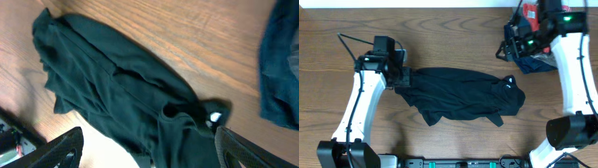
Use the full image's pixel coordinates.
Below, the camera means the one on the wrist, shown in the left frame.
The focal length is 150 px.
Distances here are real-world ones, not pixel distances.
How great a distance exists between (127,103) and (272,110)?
253 millimetres

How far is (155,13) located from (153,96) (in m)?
0.17

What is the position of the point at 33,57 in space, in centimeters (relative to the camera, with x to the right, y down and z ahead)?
(-34.3, -7.8, 45.0)

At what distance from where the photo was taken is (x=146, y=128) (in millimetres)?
301

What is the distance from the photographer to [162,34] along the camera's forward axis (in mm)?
315

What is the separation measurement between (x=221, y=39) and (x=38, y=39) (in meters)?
0.45

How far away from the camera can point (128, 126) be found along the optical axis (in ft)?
1.03

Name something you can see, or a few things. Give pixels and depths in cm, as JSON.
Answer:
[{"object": "garment", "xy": [126, 93], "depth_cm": 32.1}, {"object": "navy cloth", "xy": [280, 70], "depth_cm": 22.4}]

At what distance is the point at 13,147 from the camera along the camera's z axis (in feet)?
1.50

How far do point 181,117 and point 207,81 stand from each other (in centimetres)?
8.8

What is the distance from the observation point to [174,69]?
0.31 m

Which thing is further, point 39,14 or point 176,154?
point 39,14

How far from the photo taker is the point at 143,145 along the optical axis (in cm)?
33.5

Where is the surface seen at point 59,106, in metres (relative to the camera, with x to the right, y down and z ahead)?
(-0.238, 0.063, 0.406)

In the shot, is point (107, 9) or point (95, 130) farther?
point (95, 130)

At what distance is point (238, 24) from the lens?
26.8 centimetres

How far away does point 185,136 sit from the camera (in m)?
0.28

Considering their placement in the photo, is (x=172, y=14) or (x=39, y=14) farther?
(x=39, y=14)
